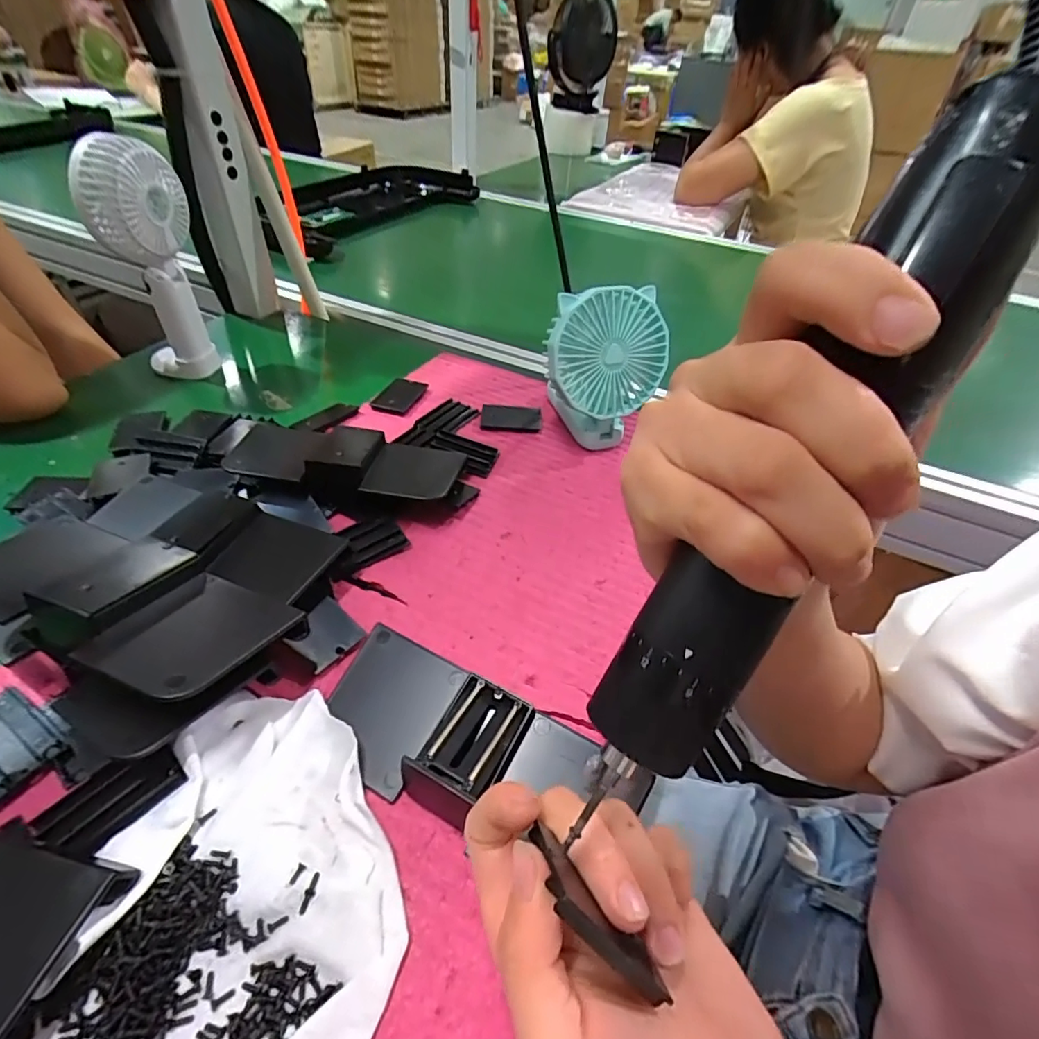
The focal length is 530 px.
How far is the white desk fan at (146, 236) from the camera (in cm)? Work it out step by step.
Opposite edges: (95, 131), (212, 375)
True span ≈ 24.3 cm
Span in pixels = sqrt((212 - 95)^2 + (375 - 131)^2) = 271 px
Depth = focal length * true span / span in pixels = 530 * 24.3 / 271 = 47.5 cm
